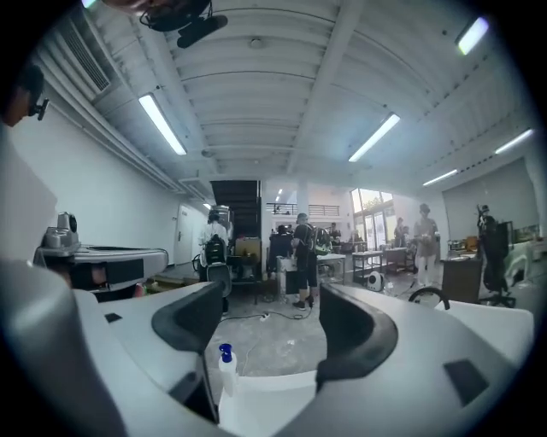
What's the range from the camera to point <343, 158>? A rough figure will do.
Maybe 241 cm.
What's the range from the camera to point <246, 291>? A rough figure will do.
Maybe 249 cm.
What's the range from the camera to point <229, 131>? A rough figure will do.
Maybe 178 cm.
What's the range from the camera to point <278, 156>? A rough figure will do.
Maybe 249 cm.
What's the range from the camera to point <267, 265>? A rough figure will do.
Maybe 278 cm.
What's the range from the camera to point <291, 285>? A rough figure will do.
Maybe 205 cm.
